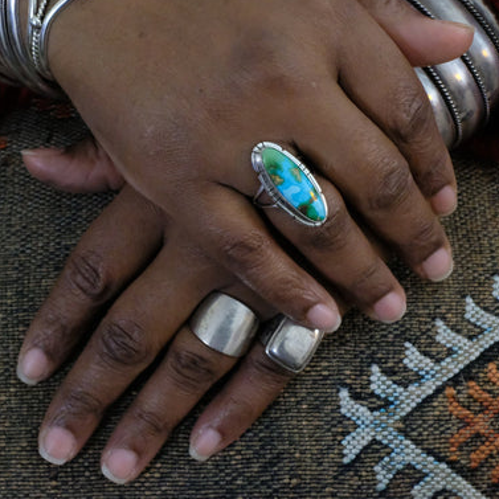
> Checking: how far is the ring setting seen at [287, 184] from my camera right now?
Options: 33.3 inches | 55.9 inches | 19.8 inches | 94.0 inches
19.8 inches
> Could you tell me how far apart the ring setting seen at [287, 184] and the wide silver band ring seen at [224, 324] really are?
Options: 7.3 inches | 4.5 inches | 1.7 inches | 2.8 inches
2.8 inches
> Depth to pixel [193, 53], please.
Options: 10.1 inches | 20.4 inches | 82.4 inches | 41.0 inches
20.4 inches
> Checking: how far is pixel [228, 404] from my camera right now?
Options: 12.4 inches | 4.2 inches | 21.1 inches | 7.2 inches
21.1 inches
